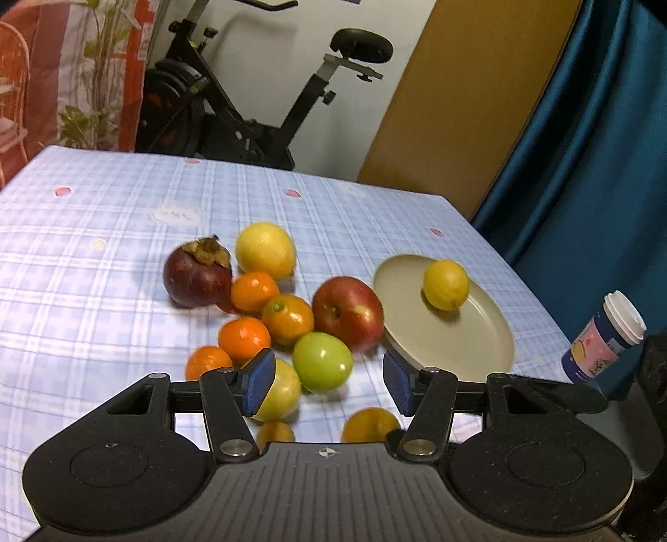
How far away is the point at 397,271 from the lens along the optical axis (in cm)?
38.3

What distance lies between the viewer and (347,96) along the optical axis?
3.840ft

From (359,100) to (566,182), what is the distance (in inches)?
37.01

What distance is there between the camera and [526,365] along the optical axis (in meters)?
0.35

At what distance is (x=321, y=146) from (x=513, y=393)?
138.8cm

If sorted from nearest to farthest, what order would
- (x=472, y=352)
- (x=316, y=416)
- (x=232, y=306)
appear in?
(x=316, y=416) < (x=232, y=306) < (x=472, y=352)

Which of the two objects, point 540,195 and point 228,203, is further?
point 540,195

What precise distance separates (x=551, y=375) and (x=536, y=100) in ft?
2.03

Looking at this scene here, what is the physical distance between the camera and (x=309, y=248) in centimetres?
38.4

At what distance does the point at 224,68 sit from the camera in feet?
3.69

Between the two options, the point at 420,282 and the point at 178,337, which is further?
the point at 420,282

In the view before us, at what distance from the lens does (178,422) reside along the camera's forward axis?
0.18 m

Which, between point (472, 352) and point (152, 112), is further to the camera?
point (152, 112)

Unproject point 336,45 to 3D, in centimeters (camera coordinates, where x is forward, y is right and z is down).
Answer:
(73.5, 2.7, -69.6)

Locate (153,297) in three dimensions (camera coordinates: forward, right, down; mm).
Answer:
(252, -158, 16)

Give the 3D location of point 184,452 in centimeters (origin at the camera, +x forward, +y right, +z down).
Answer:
(5.4, -3.1, 3.7)

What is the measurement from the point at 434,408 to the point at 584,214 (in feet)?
2.07

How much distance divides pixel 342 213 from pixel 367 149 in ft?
3.24

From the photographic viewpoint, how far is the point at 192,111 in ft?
3.22

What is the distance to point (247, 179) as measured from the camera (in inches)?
18.41

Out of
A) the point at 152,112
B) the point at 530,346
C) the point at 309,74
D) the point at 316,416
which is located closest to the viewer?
the point at 316,416

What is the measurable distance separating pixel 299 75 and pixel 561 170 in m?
1.08

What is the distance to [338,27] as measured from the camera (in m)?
0.97
